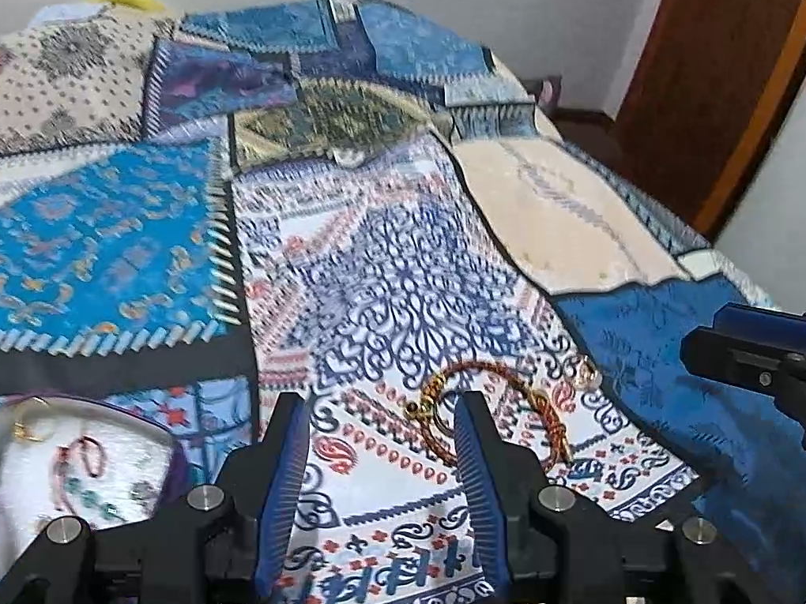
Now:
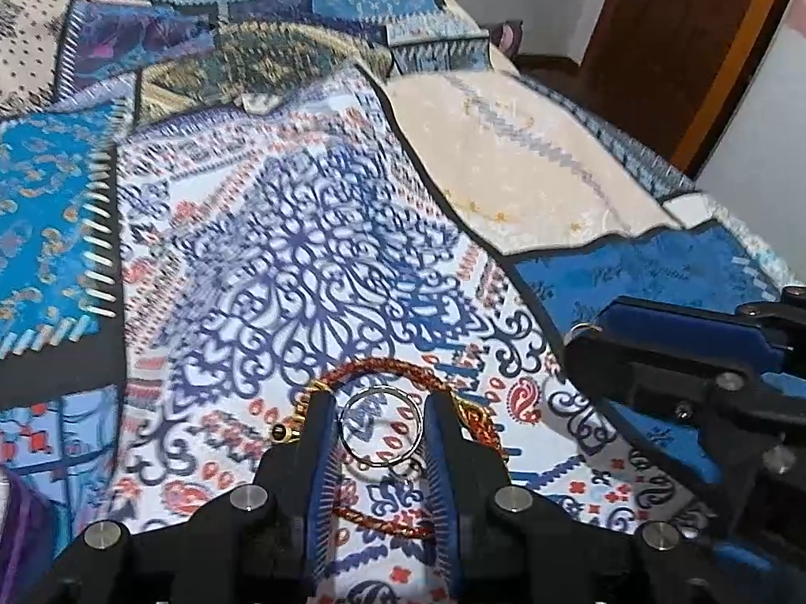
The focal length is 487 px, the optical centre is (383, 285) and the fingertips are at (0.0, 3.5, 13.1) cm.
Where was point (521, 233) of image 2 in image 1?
[563, 278]
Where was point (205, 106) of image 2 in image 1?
[302, 155]
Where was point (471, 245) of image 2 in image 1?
[526, 285]
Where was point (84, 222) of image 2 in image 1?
[208, 245]
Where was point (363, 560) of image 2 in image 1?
[456, 493]
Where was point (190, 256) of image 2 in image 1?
[307, 280]
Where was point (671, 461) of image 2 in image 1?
[668, 439]
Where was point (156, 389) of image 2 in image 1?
[299, 375]
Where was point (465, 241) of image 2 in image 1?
[522, 282]
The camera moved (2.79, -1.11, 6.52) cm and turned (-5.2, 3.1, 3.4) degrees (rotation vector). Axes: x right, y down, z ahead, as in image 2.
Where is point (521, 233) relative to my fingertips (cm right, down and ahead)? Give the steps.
In image 1: (563, 278)
Lens distortion: too large to triangulate
Depth ≈ 21.9 cm
Right of the camera ≈ 6.4 cm
Down from the camera ≈ -2.4 cm
From the fingertips = (right, down, depth) − fingertips = (6.4, -2.4, 21.9) − (0.0, 3.5, 13.1) = (6.4, -5.9, 8.8) cm
Between the fingers? no
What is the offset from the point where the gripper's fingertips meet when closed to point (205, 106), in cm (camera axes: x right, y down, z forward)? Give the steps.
In image 1: (302, 155)
Lens distortion: too large to triangulate
Depth ≈ 29.5 cm
Right of the camera ≈ -11.9 cm
Down from the camera ≈ -12.0 cm
From the fingertips = (right, down, depth) − fingertips = (-11.9, -12.0, 29.5) − (0.0, 3.5, 13.1) = (-11.9, -15.5, 16.4) cm
Between the fingers? no
